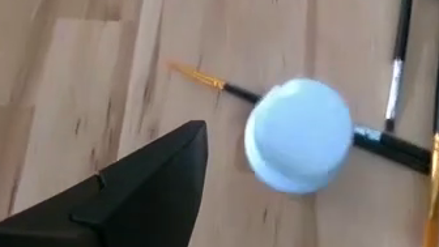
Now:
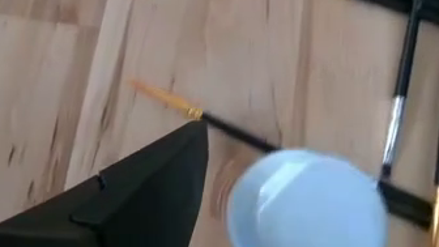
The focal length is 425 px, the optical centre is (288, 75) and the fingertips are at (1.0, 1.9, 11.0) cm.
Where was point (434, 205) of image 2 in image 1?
[433, 153]
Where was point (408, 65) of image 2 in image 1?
[404, 31]
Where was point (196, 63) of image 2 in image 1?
[218, 44]
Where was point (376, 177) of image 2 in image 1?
[380, 130]
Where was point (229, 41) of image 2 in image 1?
[244, 23]
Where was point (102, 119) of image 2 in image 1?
[144, 95]
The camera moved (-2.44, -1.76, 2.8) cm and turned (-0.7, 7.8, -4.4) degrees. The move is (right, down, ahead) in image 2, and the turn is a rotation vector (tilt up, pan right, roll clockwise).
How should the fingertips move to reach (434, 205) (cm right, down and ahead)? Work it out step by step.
Match in image 1: (433, 153)
Lens distortion: small
With the camera's turn undone = (433, 153) rotated by (0.7, -7.8, 4.4) degrees = (365, 153)
Shift in x = 365 - 434 = -69 px
Pixels from centre = 365 - 288 = 77 px
Depth = (focal length * move right - pixels from centre * move ahead) / shift = (425 * (-2.44) - 77 * 2.8) / (-69) = (-1037 - 215.6) / (-69) = -1252.6 / (-69) = 18.2 cm
Right of the camera = (x - centre x) * depth / focal length = (434 - 288) * 18.2 / 425 = 6.3 cm
Down from the camera = (y - centre y) * depth / focal length = (205 - 75) * 18.2 / 425 = 5.6 cm
Offset = (right, down, depth) - fingertips = (6.3, 5.6, 18.2) - (1.0, 1.9, 11.0) = (5.3, 3.7, 7.2) cm
Would the fingertips close on that exact spot? no
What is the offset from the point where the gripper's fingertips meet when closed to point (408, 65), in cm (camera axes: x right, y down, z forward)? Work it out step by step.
Match in image 1: (404, 31)
Lens distortion: small
With the camera's turn undone = (404, 31) rotated by (0.7, -7.8, 4.4) degrees = (347, 34)
Shift in x = 347 - 408 = -61 px
Pixels from centre = 347 - 288 = 59 px
Depth = (focal length * move right - pixels from centre * move ahead) / shift = (425 * (-2.44) - 59 * 2.8) / (-61) = (-1037 - 165.2) / (-61) = -1202.2 / (-61) = 19.7 cm
Right of the camera = (x - centre x) * depth / focal length = (408 - 288) * 19.7 / 425 = 5.6 cm
Down from the camera = (y - centre y) * depth / focal length = (65 - 75) * 19.7 / 425 = -0.5 cm
Offset = (right, down, depth) - fingertips = (5.6, -0.5, 19.7) - (1.0, 1.9, 11.0) = (4.6, -2.4, 8.7) cm
Would the fingertips close on that exact spot? no
